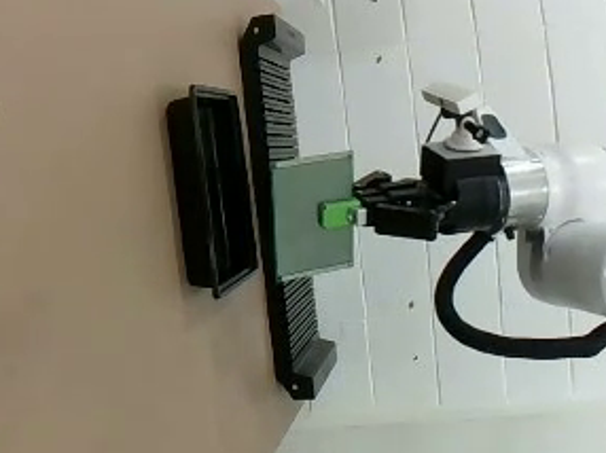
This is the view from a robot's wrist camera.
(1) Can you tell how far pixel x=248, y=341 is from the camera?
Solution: It's about 32.8 inches away.
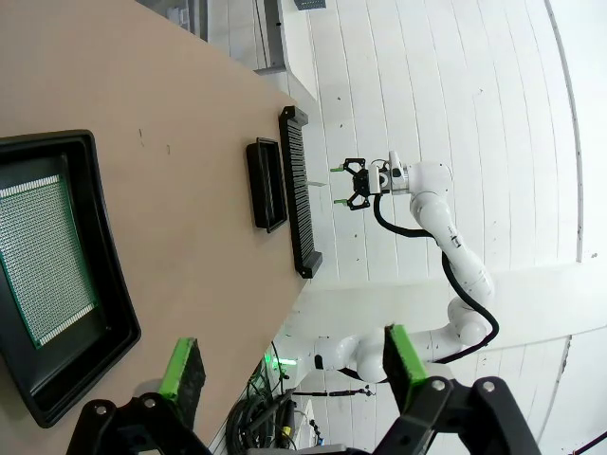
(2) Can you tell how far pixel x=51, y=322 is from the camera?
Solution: It's about 8.2 inches away.
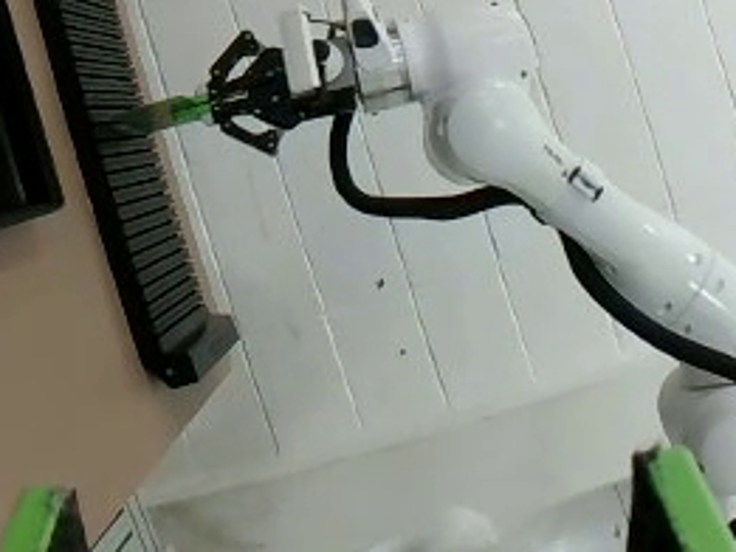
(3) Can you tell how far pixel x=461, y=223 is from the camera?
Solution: It's about 81.1 inches away.
